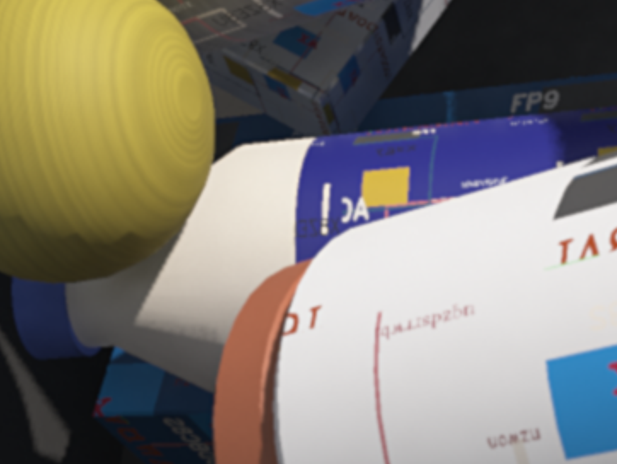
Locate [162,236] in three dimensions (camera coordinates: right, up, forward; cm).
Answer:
(-3.2, -0.1, 39.0)

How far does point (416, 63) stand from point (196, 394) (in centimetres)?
16.9

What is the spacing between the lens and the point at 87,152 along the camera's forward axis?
36.6cm

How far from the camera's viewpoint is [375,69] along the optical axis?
487 millimetres

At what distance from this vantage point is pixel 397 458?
0.987ft

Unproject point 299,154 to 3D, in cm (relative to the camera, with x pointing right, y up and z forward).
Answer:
(-0.2, 1.8, 41.1)

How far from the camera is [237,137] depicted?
516 millimetres

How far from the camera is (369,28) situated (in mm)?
475

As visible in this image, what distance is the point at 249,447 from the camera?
32.4cm

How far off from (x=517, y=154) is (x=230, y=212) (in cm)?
6.6

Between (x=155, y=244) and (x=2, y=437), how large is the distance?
130 mm

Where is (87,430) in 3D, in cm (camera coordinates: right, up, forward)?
(-6.6, -5.9, 53.7)

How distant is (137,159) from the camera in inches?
14.62

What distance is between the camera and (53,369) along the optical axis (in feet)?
1.726

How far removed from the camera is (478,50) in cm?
58.0
